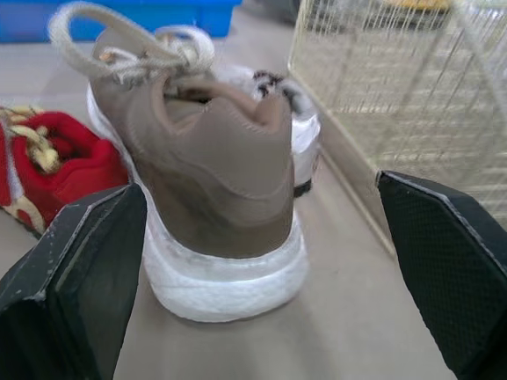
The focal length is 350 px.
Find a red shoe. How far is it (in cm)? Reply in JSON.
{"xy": [31, 160], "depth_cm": 17.4}
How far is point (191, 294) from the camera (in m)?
0.16
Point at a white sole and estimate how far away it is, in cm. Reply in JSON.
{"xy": [203, 288], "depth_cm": 15.8}
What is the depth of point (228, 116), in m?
0.12
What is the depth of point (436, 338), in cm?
7.4
